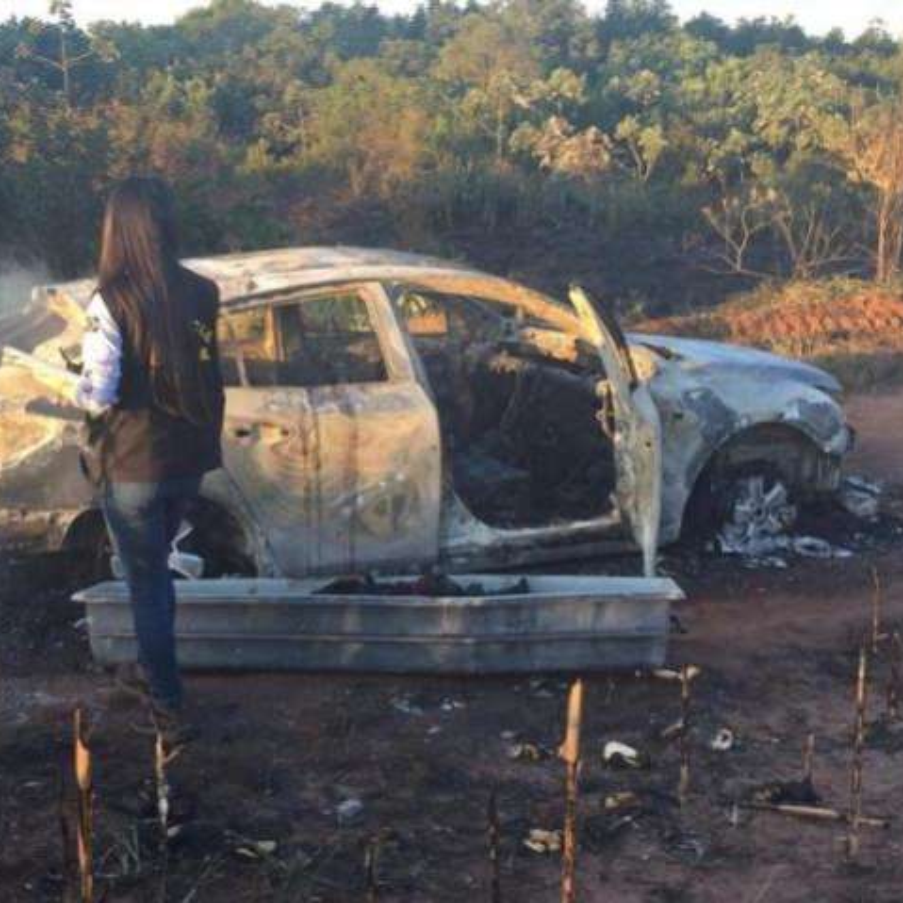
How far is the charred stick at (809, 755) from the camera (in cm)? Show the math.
Endpoints: (809, 732), (806, 783)
True span ≈ 16.5 cm
Apparent span = √((809 - 806)² + (783 - 732)²) = 51 px
Focal length ≈ 1520 px
Distance from the camera = focal length × true span / apparent span = 1520 × 16.5 / 51 = 491.8 cm
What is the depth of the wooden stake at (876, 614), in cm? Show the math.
Endpoints: (876, 566), (875, 652)
True span ≈ 38.1 cm
Apparent span = √((876 - 875)² + (652 - 566)²) = 86 px
Distance from the camera = focal length × true span / apparent span = 1520 × 38.1 / 86 = 673.4 cm
